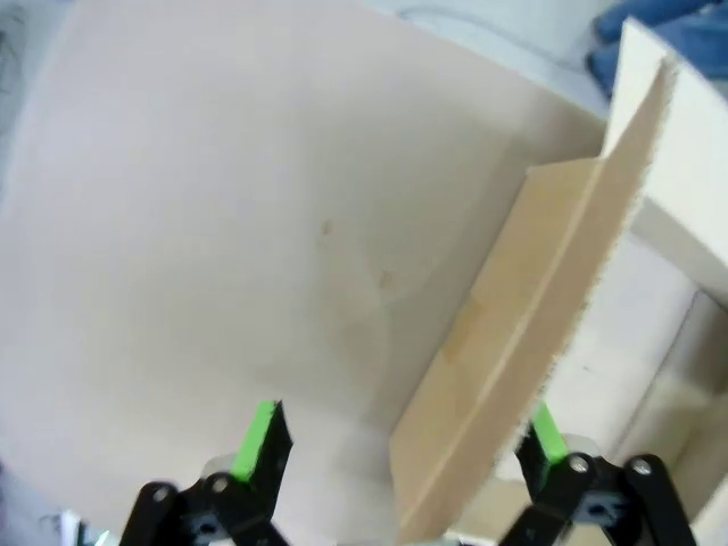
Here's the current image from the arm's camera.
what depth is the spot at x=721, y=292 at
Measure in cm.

27.2 cm

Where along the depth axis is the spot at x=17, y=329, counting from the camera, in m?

0.298 m

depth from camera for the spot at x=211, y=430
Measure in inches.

12.6 in

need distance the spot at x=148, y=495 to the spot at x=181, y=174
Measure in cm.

24.9 cm

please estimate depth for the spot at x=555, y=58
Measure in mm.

1026 mm

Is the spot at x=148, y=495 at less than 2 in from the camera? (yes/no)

no

